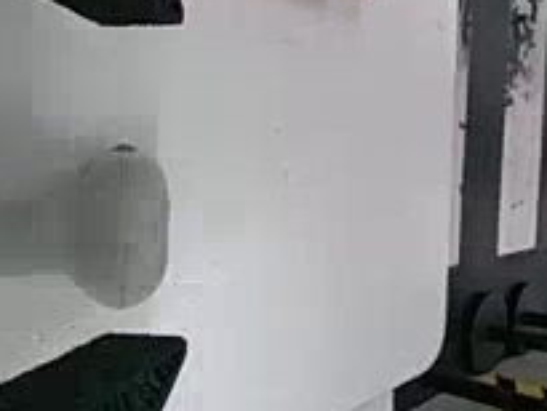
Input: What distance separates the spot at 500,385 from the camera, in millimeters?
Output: 2129
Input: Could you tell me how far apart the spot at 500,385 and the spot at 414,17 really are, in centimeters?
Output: 200.8
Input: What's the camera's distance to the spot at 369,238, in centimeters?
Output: 45.4
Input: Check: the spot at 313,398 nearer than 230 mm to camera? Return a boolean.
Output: False
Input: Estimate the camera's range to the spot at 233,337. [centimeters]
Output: 37.1
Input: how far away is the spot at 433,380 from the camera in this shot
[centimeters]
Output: 146.9
